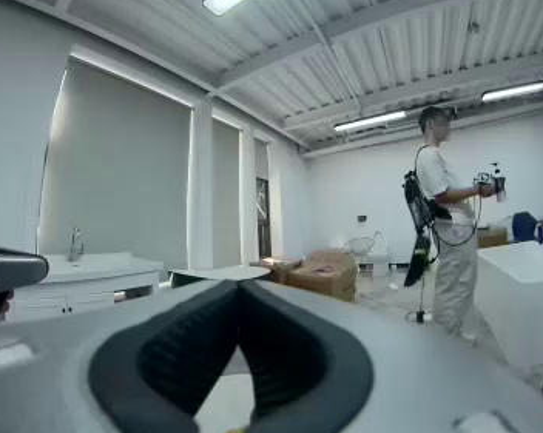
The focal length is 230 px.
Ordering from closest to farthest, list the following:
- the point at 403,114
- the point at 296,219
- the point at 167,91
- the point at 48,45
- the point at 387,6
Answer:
the point at 48,45 → the point at 387,6 → the point at 167,91 → the point at 403,114 → the point at 296,219

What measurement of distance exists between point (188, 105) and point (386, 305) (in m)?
3.160

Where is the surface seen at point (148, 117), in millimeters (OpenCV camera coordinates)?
(-1199, -940, 1950)

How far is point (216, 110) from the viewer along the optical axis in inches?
103.33

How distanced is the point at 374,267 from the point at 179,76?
3.972 metres

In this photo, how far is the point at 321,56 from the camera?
210.6 cm

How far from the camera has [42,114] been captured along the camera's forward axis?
3.616ft

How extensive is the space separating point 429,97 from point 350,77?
1488 mm

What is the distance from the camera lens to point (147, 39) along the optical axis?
5.065 feet

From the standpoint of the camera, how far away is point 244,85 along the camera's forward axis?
8.405 ft

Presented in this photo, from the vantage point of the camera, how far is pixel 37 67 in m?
0.986

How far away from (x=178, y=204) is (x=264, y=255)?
1.880 meters

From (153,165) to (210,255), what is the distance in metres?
1.127

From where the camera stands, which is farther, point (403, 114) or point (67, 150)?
point (403, 114)

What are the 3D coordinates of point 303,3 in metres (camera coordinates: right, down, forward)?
(0.279, -1.475, 1.239)

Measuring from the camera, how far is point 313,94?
9.519 feet

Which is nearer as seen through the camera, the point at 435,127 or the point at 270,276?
the point at 435,127

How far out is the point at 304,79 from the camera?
2539 millimetres

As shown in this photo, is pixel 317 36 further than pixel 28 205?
Yes

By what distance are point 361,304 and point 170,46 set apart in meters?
3.413

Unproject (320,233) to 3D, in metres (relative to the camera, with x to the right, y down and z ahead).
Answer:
(0.945, 0.341, 4.648)

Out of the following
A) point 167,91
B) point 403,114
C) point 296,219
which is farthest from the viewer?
point 296,219

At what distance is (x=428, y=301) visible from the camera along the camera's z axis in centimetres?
242.6
